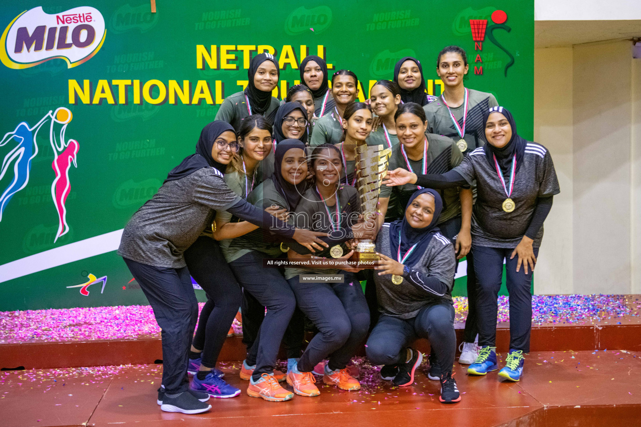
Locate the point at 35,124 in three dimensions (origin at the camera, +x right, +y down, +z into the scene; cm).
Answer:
(-238, -74, 463)

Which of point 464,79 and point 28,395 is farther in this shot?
point 464,79

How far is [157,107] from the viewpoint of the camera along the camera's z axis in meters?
4.75

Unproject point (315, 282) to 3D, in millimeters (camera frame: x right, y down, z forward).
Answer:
(-28, 375, 3031)

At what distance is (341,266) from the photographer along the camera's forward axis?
9.94 ft

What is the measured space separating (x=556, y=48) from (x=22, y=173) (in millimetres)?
5383

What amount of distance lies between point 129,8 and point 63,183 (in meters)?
1.58

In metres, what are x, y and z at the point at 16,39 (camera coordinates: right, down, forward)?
(-2.52, -1.45, 4.61)

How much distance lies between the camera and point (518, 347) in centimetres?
324

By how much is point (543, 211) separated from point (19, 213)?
4.07m

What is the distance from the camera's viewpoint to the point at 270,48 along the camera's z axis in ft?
15.7

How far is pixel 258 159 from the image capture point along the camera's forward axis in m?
3.02

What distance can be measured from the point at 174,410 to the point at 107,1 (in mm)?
3513

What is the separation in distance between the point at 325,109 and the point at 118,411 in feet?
7.27

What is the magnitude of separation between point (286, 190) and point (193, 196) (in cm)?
49

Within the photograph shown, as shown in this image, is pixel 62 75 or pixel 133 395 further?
pixel 62 75

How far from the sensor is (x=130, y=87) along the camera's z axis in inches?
185

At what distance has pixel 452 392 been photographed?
2.87 m

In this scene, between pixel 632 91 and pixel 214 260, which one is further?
pixel 632 91

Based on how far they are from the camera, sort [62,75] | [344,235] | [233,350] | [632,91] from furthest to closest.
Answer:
[632,91]
[62,75]
[233,350]
[344,235]

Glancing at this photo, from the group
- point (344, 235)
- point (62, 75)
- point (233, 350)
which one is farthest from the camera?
point (62, 75)

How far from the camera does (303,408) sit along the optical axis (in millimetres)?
2791

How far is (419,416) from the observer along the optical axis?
8.84 feet
